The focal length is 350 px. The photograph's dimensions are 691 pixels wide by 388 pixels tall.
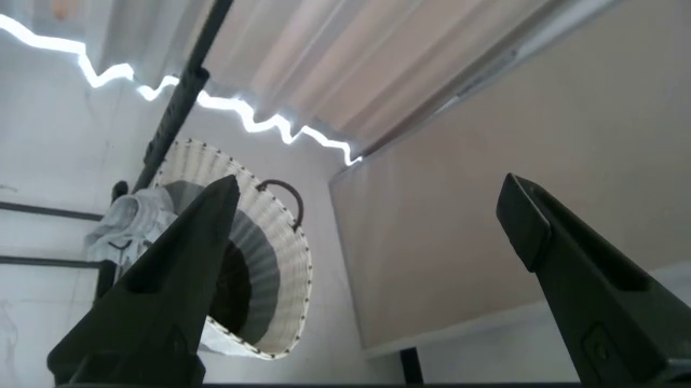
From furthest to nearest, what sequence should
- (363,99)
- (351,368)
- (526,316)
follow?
(363,99) → (351,368) → (526,316)

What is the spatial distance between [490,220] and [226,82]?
115.4 cm

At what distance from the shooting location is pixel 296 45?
131.5 centimetres

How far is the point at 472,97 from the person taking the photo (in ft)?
4.27

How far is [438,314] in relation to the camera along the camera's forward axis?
47.29 inches

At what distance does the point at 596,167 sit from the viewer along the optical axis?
0.97 metres

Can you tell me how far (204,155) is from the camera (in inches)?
33.88

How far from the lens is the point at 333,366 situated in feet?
4.21

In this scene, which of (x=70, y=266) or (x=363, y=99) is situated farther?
(x=363, y=99)

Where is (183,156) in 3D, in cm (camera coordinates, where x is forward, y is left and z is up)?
(85.2, 39.1, 8.9)

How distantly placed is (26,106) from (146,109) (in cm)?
33.2

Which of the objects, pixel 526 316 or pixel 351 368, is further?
pixel 351 368

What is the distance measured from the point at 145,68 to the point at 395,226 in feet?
3.64

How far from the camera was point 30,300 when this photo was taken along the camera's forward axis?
2.761 feet

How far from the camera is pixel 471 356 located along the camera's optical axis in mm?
1229

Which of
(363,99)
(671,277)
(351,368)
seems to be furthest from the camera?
(363,99)

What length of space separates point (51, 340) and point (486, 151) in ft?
4.47

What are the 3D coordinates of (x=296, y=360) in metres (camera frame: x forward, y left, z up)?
(1.204, 0.160, -0.583)

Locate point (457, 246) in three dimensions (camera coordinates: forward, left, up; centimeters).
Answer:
(121.3, -39.9, -18.6)

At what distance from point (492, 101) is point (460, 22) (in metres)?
0.33

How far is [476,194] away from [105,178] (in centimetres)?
120.5

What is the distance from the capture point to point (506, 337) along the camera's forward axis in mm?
1144

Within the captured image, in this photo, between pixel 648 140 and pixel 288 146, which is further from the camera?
pixel 288 146
